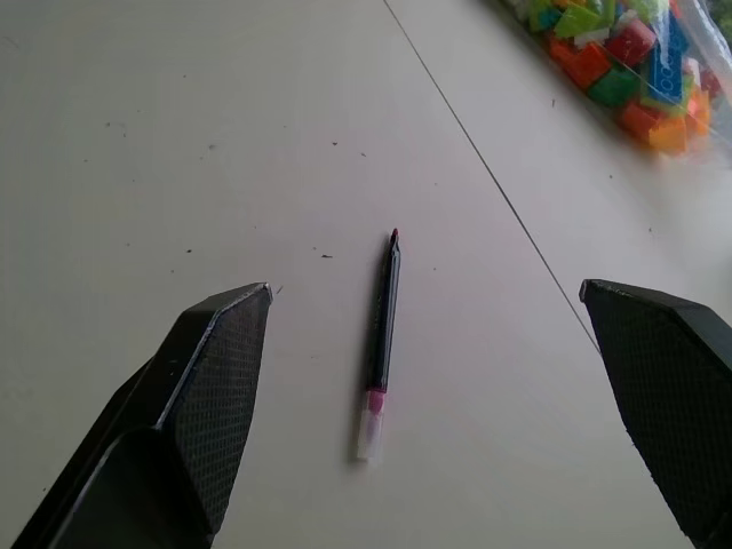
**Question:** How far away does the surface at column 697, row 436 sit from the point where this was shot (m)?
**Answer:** 0.067 m

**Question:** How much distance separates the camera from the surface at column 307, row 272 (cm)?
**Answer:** 25.5 cm

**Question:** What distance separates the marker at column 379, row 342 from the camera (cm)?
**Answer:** 24.2 cm

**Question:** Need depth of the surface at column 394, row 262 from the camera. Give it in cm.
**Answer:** 27.3 cm

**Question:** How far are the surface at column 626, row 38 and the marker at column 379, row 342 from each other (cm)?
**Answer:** 41.3 cm

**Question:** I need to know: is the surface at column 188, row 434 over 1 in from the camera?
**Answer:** yes

